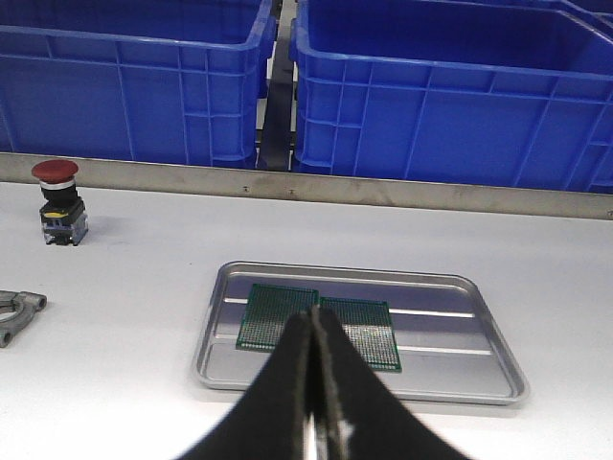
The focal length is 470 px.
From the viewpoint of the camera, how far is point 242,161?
57.8cm

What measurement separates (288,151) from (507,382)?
383mm

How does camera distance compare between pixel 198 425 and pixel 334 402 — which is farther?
pixel 198 425

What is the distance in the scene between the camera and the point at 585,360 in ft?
1.240

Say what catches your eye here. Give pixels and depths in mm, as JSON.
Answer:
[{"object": "grey metal tray", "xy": [356, 272], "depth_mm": 448}]

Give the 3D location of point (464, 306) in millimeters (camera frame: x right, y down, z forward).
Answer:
(143, 77, 421)

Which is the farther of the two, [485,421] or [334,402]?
[485,421]

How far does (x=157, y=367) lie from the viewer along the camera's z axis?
0.338 metres

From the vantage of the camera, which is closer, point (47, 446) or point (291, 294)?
point (47, 446)

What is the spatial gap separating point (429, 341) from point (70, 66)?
454 mm

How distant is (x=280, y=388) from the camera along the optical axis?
0.260ft

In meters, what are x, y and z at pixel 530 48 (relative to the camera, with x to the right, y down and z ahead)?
(0.376, -0.283, 0.790)

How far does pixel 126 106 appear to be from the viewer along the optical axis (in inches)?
20.97

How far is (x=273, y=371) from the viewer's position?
8.5 cm

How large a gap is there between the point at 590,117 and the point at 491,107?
112mm

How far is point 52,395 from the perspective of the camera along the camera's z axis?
1.019ft

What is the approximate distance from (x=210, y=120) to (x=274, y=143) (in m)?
0.120

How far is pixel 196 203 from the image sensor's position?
0.562 m
